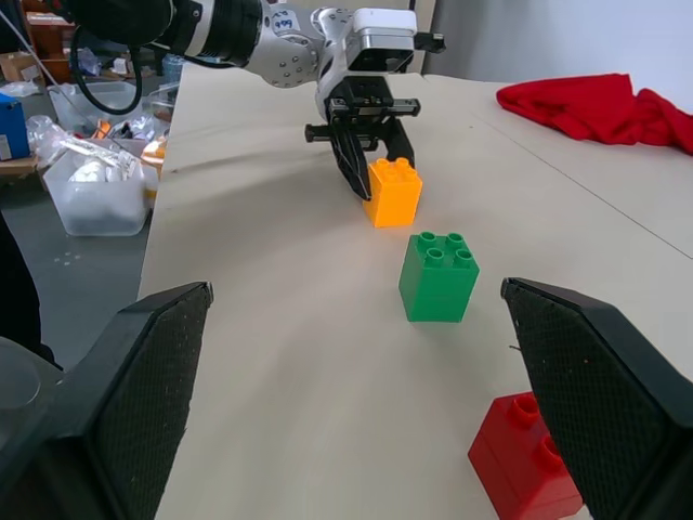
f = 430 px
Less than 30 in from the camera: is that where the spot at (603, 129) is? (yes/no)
Yes.
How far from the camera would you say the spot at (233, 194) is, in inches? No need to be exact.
15 in.
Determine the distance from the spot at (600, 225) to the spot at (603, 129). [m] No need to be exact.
0.27 m.
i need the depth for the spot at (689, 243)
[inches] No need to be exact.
14 in.
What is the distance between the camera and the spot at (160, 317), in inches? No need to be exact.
3 in.
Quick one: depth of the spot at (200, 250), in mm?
301 mm.
